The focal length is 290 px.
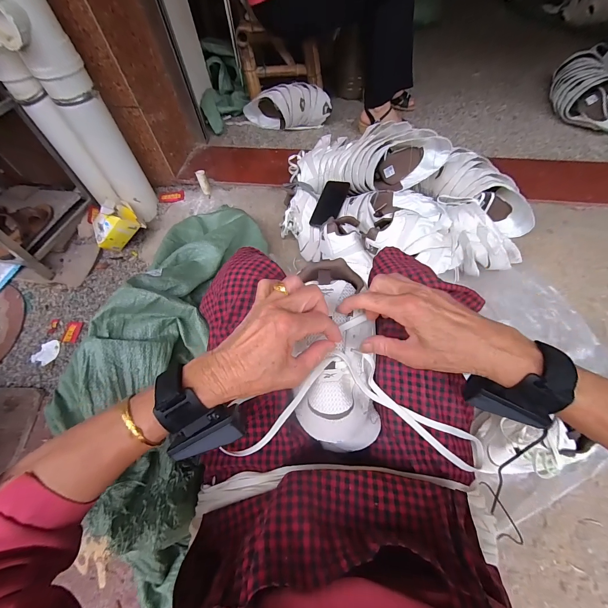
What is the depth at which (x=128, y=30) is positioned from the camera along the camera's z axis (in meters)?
0.770

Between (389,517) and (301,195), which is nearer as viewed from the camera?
(389,517)

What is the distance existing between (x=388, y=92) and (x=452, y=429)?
3.564ft

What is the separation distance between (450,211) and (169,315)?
0.735 metres

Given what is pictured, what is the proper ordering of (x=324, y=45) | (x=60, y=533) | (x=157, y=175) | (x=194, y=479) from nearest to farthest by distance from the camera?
(x=60, y=533) → (x=194, y=479) → (x=157, y=175) → (x=324, y=45)

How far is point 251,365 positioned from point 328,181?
74.1 centimetres

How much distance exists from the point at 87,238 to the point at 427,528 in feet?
4.136

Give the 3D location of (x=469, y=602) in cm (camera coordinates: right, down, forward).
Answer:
(11.7, 21.1, 20.3)

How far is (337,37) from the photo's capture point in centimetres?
109.2

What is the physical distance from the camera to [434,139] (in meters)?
0.730

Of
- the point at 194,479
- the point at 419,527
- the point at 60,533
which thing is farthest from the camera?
the point at 194,479

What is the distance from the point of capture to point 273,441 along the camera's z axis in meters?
0.348

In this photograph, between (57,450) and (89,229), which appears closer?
(57,450)

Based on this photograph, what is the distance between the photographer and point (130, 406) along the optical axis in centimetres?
24.0

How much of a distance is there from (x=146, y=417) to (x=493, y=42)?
2.137 m

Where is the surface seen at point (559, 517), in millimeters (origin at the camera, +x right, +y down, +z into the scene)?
(538, 448, 602)

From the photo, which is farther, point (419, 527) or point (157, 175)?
point (157, 175)

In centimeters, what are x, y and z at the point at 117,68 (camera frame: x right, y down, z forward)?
(-49.4, -62.5, 76.0)

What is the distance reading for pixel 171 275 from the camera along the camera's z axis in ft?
1.911

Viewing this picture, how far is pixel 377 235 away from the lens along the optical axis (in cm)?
62.6

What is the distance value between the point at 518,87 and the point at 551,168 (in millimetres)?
525

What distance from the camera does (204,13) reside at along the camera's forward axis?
3.926 feet

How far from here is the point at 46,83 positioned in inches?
27.21
